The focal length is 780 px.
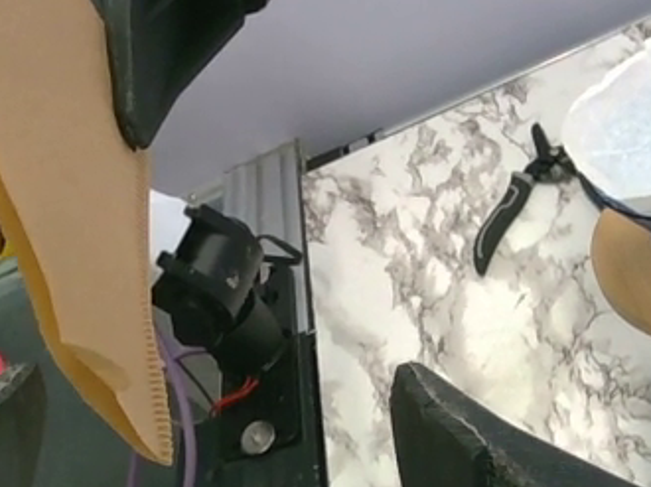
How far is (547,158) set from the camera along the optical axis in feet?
2.188

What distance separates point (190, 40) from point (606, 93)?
0.221m

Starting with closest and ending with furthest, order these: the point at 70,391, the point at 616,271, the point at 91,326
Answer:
the point at 91,326 < the point at 616,271 < the point at 70,391

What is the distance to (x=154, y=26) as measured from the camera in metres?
0.216

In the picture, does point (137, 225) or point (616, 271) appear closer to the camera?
point (137, 225)

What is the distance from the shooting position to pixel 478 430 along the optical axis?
106 mm

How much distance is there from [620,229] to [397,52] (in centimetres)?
44.8

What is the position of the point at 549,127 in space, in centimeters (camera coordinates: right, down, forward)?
(19.4, -10.1, 70.5)

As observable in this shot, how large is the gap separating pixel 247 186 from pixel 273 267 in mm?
164

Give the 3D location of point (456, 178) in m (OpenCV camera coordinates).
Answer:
(0.116, -0.058, 0.716)

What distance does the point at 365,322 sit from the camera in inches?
25.34

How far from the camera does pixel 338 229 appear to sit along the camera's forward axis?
74.0 centimetres

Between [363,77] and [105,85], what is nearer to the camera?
[105,85]

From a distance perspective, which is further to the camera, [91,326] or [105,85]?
[105,85]

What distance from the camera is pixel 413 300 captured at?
63.8 cm

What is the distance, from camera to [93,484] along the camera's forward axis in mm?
652

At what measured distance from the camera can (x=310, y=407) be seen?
60.4cm

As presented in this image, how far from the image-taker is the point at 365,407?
58.4 cm

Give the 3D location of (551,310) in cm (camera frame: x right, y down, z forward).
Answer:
(16.0, 4.9, 57.1)

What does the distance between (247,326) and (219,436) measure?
3.73 inches

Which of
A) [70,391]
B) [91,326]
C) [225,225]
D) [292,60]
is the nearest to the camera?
[91,326]

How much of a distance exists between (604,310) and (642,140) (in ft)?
0.663

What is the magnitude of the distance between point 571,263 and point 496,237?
67 mm
